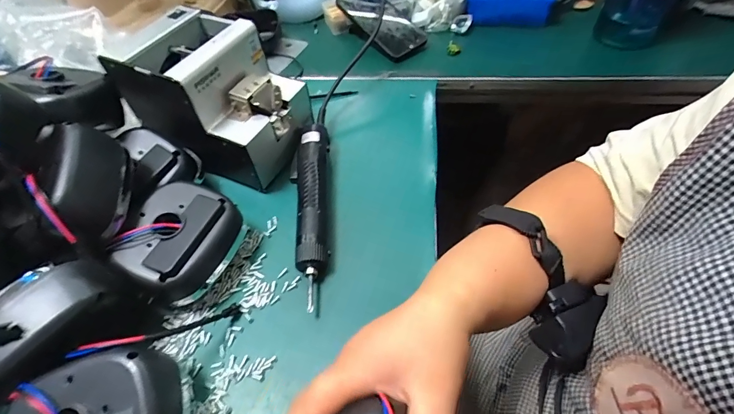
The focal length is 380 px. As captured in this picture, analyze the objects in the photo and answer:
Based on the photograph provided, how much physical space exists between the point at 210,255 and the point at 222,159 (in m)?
0.146

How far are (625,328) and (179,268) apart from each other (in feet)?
1.156

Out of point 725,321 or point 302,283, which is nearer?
point 725,321

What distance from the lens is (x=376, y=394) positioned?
22.7 centimetres

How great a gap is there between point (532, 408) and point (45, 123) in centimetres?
52.2

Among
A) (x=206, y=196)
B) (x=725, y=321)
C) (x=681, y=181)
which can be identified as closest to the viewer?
(x=725, y=321)

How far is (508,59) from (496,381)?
1.811ft

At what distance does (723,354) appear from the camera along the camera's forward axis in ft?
0.597

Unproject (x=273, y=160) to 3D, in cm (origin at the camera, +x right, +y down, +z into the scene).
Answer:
(-11.6, -5.7, 46.7)

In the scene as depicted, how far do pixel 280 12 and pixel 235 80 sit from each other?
39.9 centimetres

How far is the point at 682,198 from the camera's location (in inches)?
9.03

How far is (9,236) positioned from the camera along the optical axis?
12.52 inches

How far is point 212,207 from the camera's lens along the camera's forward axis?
0.371 meters

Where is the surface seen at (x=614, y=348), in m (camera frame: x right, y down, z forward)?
(0.165, 0.094, 0.252)

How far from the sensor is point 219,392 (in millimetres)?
329

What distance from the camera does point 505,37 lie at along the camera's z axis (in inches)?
27.20

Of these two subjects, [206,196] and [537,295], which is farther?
[206,196]

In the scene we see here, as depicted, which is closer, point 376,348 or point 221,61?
point 376,348

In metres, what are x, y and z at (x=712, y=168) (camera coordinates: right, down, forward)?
(0.193, -0.022, 0.211)

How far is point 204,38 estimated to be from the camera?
482mm

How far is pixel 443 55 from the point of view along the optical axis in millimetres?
637

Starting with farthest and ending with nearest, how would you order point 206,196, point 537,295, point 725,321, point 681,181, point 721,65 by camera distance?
point 721,65 > point 206,196 > point 537,295 > point 681,181 > point 725,321

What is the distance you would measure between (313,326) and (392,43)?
19.25 inches
